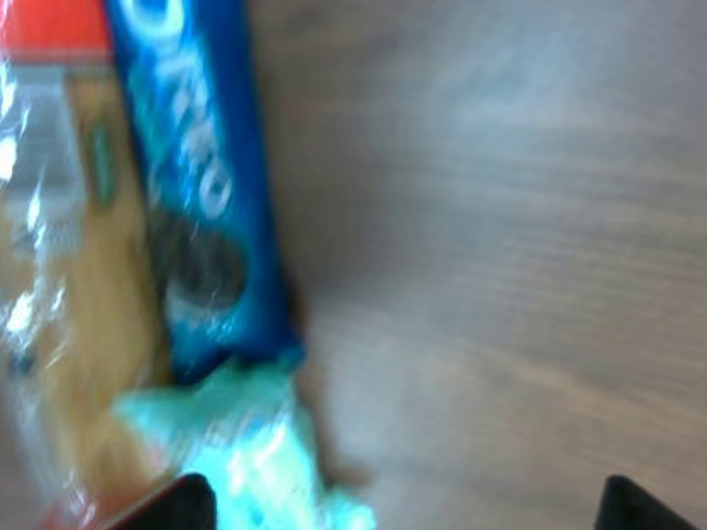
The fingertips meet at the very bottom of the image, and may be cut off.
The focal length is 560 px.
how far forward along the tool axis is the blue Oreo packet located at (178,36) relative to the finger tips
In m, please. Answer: The forward distance from the fingertips along the tool axis to the blue Oreo packet located at (178,36) is 0.134 metres.
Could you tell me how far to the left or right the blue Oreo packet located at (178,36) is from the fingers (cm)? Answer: The left/right displacement of the blue Oreo packet located at (178,36) relative to the tool tip is 7.3 centimetres to the left.
